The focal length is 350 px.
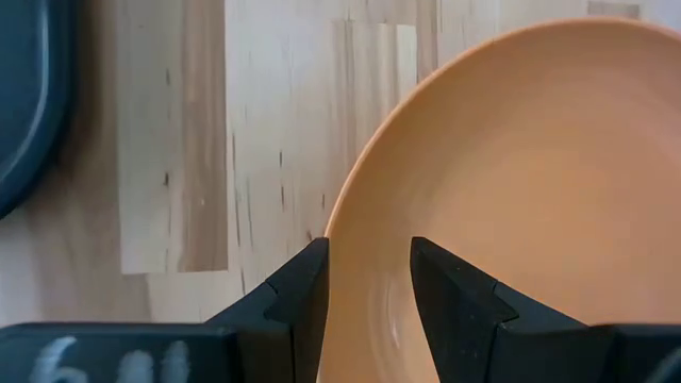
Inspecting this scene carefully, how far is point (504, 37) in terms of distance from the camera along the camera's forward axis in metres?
0.14

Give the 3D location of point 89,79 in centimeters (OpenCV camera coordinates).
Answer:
(-10.5, -4.8, 14.2)

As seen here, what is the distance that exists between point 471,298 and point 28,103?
15.8 cm

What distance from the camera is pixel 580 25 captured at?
147mm

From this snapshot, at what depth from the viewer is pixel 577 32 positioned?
0.15m

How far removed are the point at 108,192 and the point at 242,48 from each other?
8.4 centimetres

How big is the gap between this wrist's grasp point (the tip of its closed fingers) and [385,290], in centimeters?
5.1

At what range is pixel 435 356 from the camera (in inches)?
3.40

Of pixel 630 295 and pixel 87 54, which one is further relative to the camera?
pixel 630 295

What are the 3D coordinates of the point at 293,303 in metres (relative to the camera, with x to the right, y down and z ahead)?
(-0.009, 0.020, 0.064)

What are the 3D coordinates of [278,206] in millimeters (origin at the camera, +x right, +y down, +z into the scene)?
(-29, 5, 156)

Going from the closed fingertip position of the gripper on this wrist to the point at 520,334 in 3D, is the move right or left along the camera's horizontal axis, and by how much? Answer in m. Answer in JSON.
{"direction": "right", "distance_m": 0.017}

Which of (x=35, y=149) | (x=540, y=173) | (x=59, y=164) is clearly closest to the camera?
(x=35, y=149)

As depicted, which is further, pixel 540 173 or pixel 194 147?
pixel 540 173

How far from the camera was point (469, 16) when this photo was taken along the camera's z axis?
0.560 ft

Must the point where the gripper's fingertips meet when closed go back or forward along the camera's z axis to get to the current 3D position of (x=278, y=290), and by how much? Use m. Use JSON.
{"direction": "back", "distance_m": 0.040}

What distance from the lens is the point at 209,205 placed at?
0.15 meters

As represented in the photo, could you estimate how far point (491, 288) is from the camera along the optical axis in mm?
71

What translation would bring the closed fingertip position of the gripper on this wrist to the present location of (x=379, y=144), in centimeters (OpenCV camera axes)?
(0.4, -3.9, 2.8)

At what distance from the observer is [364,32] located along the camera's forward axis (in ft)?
0.53

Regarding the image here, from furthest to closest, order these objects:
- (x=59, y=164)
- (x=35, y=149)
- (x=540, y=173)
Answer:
(x=540, y=173)
(x=59, y=164)
(x=35, y=149)

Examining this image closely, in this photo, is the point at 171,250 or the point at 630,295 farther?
the point at 630,295

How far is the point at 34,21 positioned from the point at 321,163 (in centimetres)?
12.0

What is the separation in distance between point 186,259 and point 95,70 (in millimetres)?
88

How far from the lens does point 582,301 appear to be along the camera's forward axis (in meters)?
0.18

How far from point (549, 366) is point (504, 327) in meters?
0.01

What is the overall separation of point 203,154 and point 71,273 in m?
0.07
